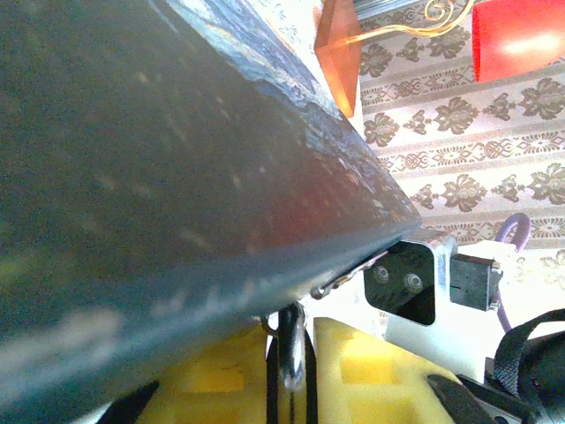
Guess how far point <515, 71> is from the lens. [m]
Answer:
Approx. 0.37 metres.
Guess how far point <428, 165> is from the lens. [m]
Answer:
Approx. 0.64 metres.
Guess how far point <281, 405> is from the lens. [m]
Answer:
Approx. 0.07 metres.
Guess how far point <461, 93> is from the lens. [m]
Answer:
Approx. 0.62 metres.
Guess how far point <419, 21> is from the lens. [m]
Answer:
Approx. 0.65 metres.
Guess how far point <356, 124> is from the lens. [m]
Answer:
Approx. 0.58 metres.
